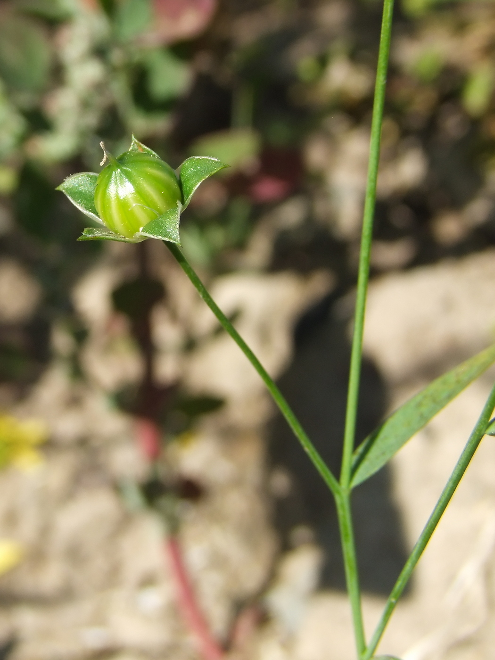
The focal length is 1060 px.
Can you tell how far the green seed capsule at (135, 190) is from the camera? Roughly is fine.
8 cm.
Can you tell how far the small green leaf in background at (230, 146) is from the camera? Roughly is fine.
14 cm.
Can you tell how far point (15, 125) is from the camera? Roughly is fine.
15 cm.
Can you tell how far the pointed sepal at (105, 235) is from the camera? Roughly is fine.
8 cm.
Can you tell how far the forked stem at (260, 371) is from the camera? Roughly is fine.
9 cm.
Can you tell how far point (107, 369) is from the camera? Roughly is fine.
21 cm.
